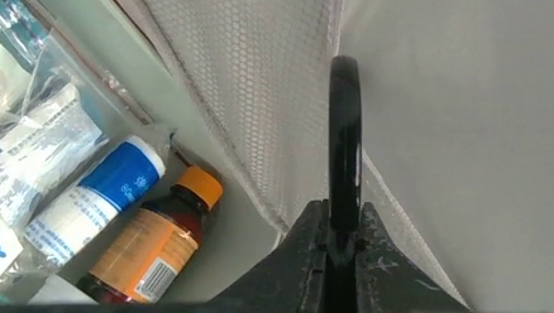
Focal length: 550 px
the depth at point [392, 293] (inches)?
=> 3.1 inches
the depth at point [306, 288] (inches)?
=> 3.4 inches
the depth at point [118, 191] (inches)?
=> 12.8 inches
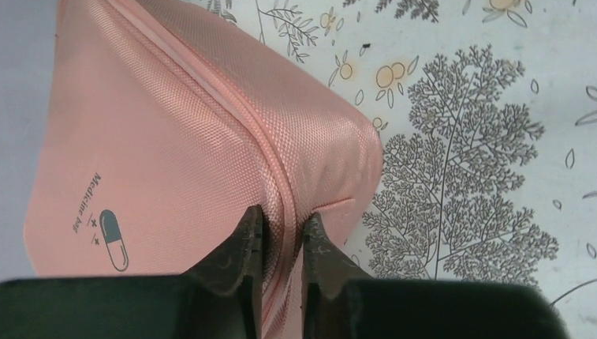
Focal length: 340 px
the depth at point [568, 284] (inches)?
=> 5.7 inches
the depth at point [59, 115] (inches)?
=> 8.2 inches
the depth at point [244, 317] (inches)?
=> 2.5 inches
